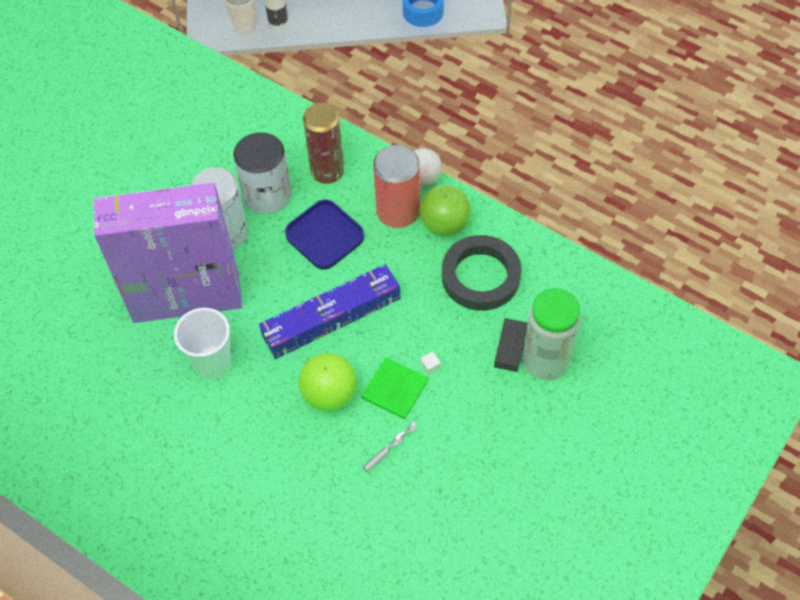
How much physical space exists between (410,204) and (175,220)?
0.367m

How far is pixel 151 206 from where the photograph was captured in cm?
147.5

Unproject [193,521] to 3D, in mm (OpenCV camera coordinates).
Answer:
(-266, 285, 1499)

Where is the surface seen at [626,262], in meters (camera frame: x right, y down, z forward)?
(0.497, -0.082, 2.553)

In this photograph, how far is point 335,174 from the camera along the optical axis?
1747 mm

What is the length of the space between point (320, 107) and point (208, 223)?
29.9 cm

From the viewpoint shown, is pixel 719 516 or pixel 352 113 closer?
pixel 719 516

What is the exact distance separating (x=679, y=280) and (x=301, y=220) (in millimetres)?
1099

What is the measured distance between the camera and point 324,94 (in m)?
2.812

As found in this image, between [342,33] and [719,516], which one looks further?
[342,33]

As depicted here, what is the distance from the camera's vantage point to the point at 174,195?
1.483m

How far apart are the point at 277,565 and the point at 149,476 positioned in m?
0.213

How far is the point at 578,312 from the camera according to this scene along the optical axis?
58.08 inches

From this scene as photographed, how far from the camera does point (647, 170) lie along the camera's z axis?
2679 millimetres

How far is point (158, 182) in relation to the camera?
1.775 m

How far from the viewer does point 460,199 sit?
5.476ft
